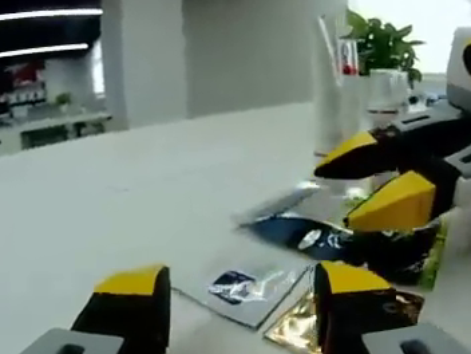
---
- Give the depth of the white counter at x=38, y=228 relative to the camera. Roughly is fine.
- 23 centimeters
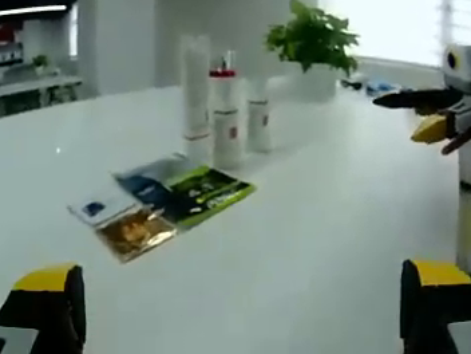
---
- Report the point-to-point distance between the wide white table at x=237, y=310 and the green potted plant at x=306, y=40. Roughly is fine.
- 97 centimeters
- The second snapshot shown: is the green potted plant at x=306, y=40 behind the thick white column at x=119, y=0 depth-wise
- No
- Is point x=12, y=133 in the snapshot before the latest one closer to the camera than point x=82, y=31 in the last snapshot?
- Yes
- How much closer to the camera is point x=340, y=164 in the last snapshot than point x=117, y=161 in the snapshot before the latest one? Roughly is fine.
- 7 centimeters
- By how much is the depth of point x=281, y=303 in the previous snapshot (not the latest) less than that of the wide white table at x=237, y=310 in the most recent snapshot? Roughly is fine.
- 4 centimeters
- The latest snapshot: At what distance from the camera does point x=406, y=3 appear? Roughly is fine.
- 164 centimeters
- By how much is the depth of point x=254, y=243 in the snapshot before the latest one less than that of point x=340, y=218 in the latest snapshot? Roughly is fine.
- 8 centimeters
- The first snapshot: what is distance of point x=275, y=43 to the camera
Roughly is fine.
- 271 centimeters
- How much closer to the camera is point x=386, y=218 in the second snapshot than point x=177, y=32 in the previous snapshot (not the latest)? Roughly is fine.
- 228 centimeters
